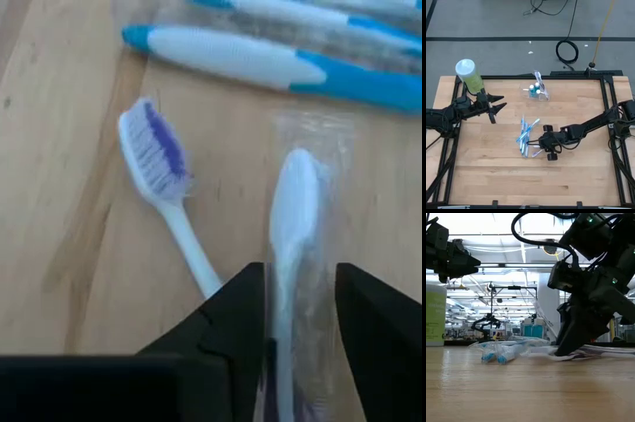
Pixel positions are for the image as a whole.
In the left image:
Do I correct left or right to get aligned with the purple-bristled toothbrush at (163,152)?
Left
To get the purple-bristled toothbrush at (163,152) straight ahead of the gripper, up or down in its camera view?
Up
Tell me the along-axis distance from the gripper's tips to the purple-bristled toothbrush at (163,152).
0.6 inches
